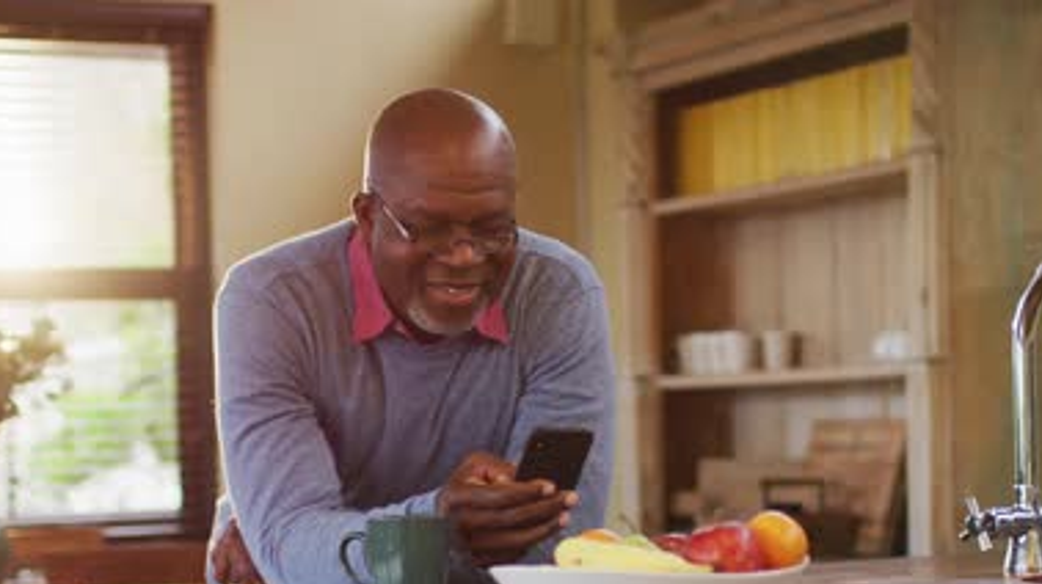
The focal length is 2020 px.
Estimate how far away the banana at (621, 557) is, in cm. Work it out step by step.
Opposite edges: (554, 549), (707, 568)
Actual span: about 13.1 cm
Span in the image = sqrt((707 - 554)^2 + (568 - 549)^2) = 154 px
Depth = focal length * actual span / span in the image = 2020 * 13.1 / 154 = 171.8 cm
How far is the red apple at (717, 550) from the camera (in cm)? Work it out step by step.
Opposite edges: (680, 553), (762, 553)
Actual span: about 7.1 cm
Span in the image = 762 - 680 = 82 px
Depth = focal length * actual span / span in the image = 2020 * 7.1 / 82 = 174.9 cm
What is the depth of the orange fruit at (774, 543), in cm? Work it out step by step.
Opposite edges: (767, 509), (792, 567)
Actual span: about 5.6 cm
Span in the image = sqrt((792 - 767)^2 + (567 - 509)^2) = 63 px
Depth = focal length * actual span / span in the image = 2020 * 5.6 / 63 = 179.6 cm
